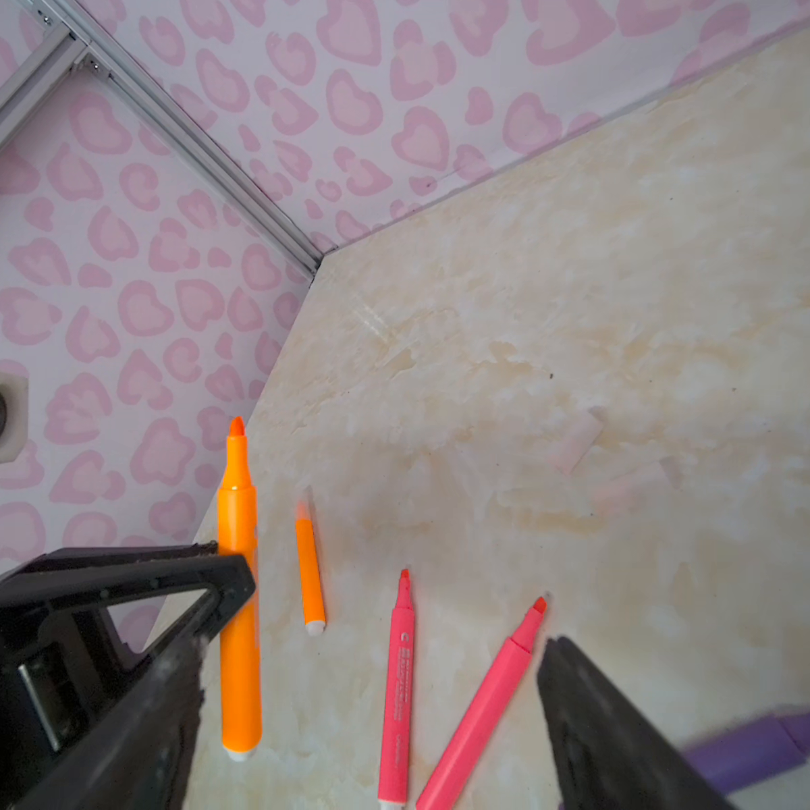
If the pink-red marker pen located at column 395, row 738 stays put, which way does the orange pen located at column 238, row 499 go to reach it, right or left?
Options: left | right
right
Can you tell me whether the gripper should move up or down in the image to get away from the pink-red marker pen located at column 395, row 738?
Options: down | up
up
On the screen, to get to the orange pen located at column 238, row 499, which vertical direction does the pink-red marker pen located at column 395, row 738 need to take?
Options: down | up
up
